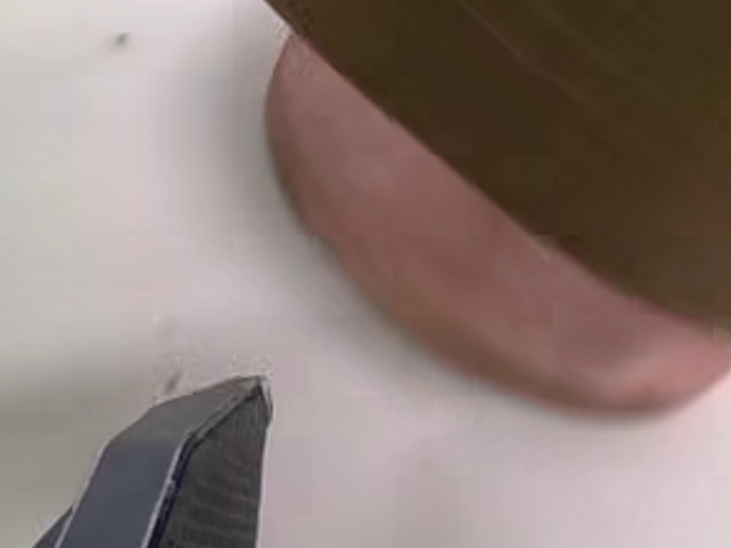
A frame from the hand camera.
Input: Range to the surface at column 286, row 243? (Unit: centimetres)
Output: 20.9 cm
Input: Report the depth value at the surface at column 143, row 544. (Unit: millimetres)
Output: 65 mm
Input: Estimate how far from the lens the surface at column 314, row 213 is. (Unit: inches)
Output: 8.4 in
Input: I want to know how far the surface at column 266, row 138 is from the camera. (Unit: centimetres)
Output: 22.7 cm
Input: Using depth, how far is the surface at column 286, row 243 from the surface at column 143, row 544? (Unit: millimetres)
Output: 145 mm
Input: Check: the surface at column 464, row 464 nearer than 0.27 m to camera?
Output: yes
